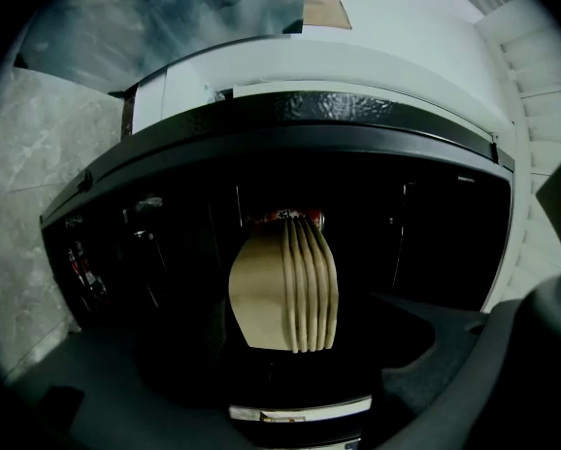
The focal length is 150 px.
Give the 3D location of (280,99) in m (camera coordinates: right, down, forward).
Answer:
(-0.002, -0.075, 0.072)

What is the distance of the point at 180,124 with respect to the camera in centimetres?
7.7

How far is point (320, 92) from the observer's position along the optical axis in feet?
0.228

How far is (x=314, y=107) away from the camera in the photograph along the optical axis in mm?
70

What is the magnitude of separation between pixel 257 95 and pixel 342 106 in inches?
2.05

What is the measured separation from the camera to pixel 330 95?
0.069 metres

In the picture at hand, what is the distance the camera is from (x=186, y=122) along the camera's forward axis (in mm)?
77

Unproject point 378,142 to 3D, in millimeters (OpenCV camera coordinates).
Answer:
(58, -50, 71)

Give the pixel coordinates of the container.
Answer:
(283,286)

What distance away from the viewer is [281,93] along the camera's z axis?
0.239 feet

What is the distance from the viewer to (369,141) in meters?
0.071

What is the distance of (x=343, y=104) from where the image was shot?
0.223ft
